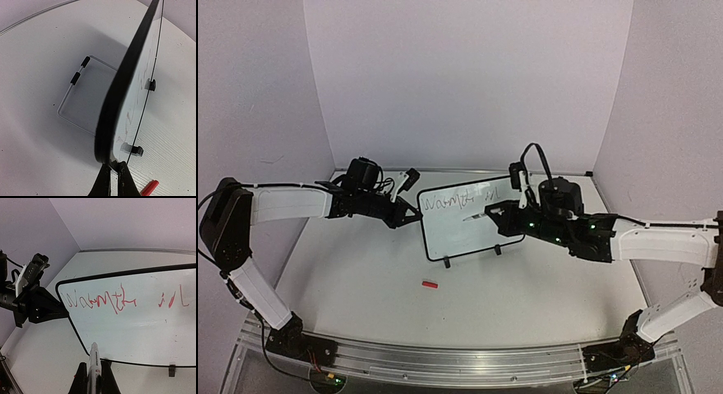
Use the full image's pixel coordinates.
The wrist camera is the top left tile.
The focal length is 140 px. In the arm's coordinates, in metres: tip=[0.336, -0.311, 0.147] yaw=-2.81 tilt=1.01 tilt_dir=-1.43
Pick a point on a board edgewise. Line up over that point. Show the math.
Board edgewise: pixel (125, 87)
Spot straight below the gripper: (91, 167)
Gap right in the image ≈ -0.016 m (measured parallel to the ground, though from here the point appears right of the landing spot)
Gap up in the image ≈ 0.025 m
Image right, in the arm's axes = (cos(yaw), sin(yaw)) = (cos(-2.81), sin(-2.81)) = (-0.946, -0.326)
Image up, in the arm's axes = (-sin(yaw), cos(yaw)) = (0.326, -0.946)
Move = gap right · image right + gap up · image up = -0.016 · (-0.946, -0.326) + 0.025 · (0.326, -0.946) = (0.023, -0.018) m
Target = tip + move = (0.336, -0.311) + (0.023, -0.018) = (0.359, -0.329) m
Length of the move = √(0.023² + (-0.018)²) = 0.029 m
Lined up to begin with (within 0.02 m)? 0.029 ≥ 0.02, so no
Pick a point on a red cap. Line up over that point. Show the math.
Red cap: pixel (149, 187)
Spot straight below the gripper: (91, 167)
Gap right in the image ≈ 0.109 m
Gap up in the image ≈ -0.043 m
Image right, in the arm's axes = (cos(yaw), sin(yaw)) = (cos(-2.81), sin(-2.81)) = (-0.946, -0.326)
Image up, in the arm's axes = (-sin(yaw), cos(yaw)) = (0.326, -0.946)
Move = gap right · image right + gap up · image up = 0.109 · (-0.946, -0.326) + (-0.043) · (0.326, -0.946) = (-0.117, 0.005) m
Target = tip + move = (0.336, -0.311) + (-0.117, 0.005) = (0.219, -0.306) m
Length of the move = √((-0.117)² + 0.005²) = 0.117 m
Lined up to begin with (within 0.02 m)? 0.117 ≥ 0.02, so no
